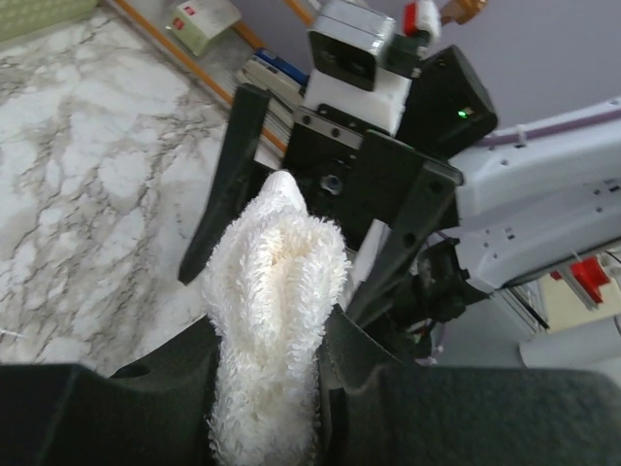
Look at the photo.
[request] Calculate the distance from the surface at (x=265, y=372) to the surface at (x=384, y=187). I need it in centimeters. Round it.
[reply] ~18 centimetres
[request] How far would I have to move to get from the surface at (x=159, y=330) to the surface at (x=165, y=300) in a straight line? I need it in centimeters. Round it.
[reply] Roughly 3 centimetres in a straight line.
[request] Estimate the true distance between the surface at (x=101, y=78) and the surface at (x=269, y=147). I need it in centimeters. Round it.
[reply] Approximately 23 centimetres.
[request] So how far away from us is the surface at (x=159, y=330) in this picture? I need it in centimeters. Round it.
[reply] It's 37 centimetres away.
